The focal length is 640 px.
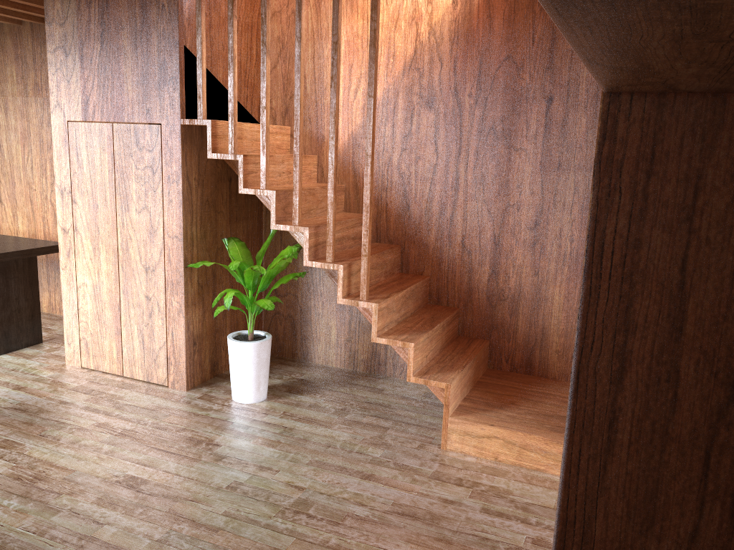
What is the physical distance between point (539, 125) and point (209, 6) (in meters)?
2.35

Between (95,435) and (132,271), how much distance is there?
1036 mm

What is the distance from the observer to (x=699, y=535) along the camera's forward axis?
1.15ft

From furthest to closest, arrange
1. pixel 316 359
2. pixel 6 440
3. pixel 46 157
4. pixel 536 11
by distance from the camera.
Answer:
pixel 46 157 > pixel 316 359 > pixel 536 11 > pixel 6 440

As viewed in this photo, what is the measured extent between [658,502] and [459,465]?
2.81 meters

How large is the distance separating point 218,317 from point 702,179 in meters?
3.90

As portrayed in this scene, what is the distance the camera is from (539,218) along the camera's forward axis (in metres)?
3.64

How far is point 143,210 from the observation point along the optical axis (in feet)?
12.2

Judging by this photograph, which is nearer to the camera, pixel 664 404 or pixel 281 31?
pixel 664 404

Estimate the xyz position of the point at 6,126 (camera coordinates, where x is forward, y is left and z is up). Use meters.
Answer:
(5.18, 3.02, 1.24)

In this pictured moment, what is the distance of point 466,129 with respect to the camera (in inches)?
146

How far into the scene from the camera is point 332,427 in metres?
3.41

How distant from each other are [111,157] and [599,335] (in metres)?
3.85

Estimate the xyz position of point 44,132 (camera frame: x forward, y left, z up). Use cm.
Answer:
(503, 263, 116)

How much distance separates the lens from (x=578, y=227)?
357cm

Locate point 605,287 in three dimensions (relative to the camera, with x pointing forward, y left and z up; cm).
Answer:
(35, -12, 0)

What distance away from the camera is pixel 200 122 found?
3.45 m

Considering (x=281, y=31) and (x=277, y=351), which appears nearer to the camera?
(x=281, y=31)

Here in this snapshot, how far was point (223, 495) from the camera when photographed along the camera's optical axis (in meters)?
2.71

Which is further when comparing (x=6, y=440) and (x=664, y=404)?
(x=6, y=440)

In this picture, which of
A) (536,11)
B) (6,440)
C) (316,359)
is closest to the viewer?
(6,440)

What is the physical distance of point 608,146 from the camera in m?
0.34

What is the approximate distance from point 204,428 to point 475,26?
267cm
